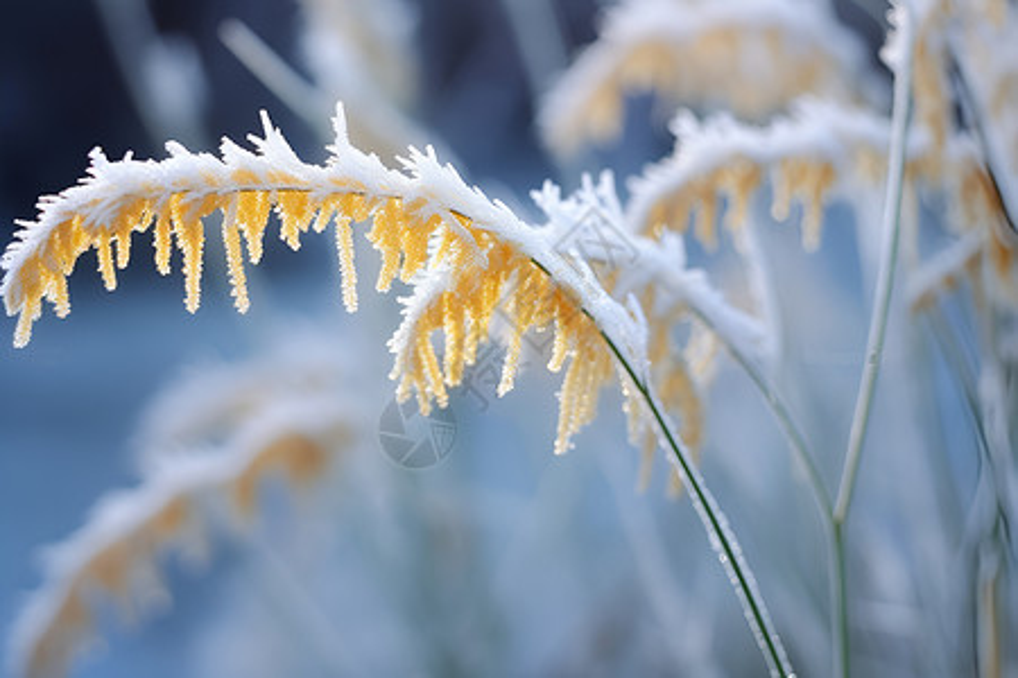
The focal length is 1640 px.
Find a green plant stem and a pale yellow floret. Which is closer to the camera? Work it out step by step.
Green plant stem: at (781, 419), depth ~ 20.8 cm
Pale yellow floret: at (236, 261), depth ~ 17.7 cm
Compare the depths: 17.7 < 20.8
Closer to the camera: pale yellow floret
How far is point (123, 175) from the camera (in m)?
0.17
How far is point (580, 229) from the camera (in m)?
0.21
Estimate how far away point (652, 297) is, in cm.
21.4
